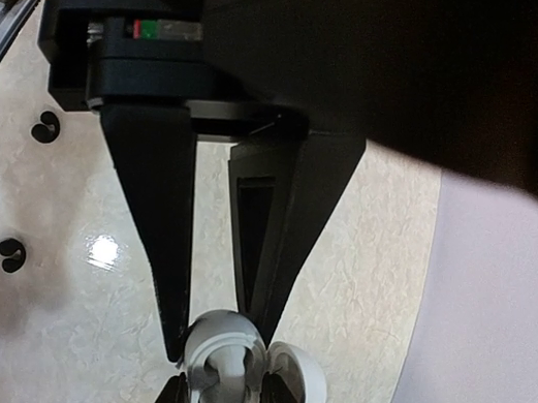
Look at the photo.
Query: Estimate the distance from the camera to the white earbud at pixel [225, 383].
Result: about 3.6 inches
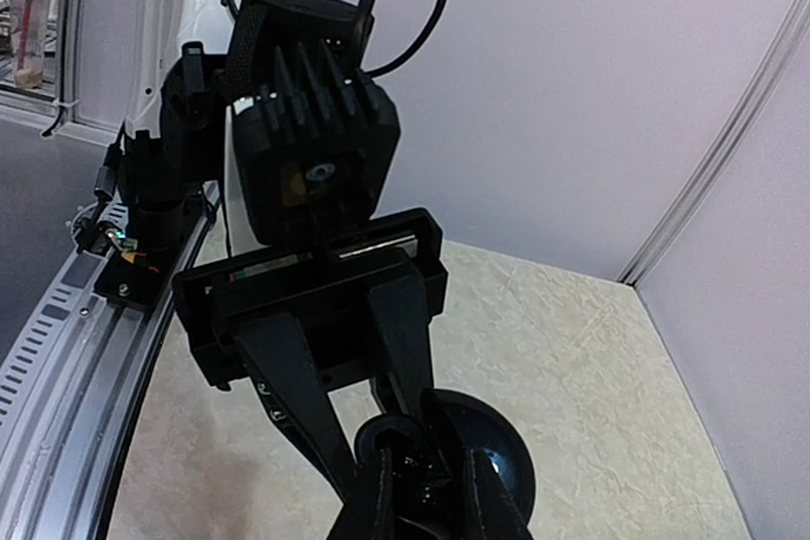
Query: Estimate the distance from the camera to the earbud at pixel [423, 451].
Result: about 4.2 inches
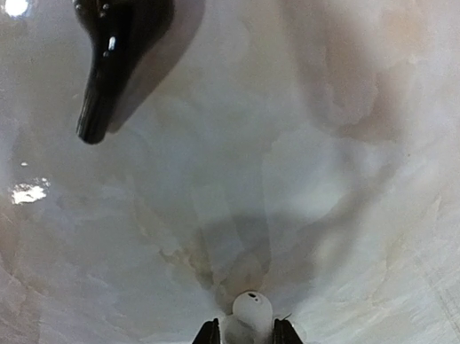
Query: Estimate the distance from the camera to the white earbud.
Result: about 3.5 inches
